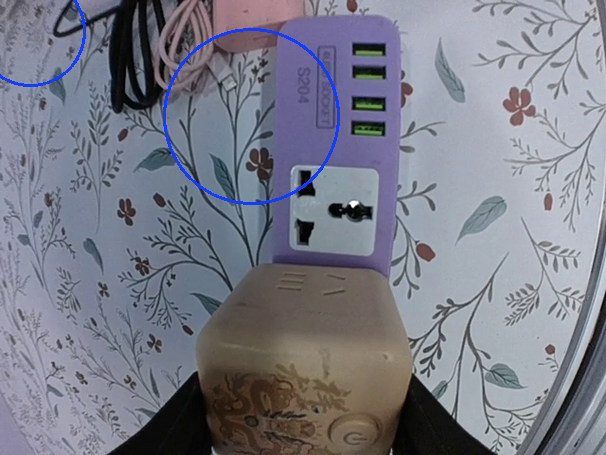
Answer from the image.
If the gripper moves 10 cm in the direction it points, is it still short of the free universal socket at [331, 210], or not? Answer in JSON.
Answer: {"answer": false}
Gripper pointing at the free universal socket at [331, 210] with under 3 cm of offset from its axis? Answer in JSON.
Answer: {"answer": false}
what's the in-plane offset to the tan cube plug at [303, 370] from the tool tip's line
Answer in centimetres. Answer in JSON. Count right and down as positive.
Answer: {"right_cm": 0.0, "down_cm": -2.6}
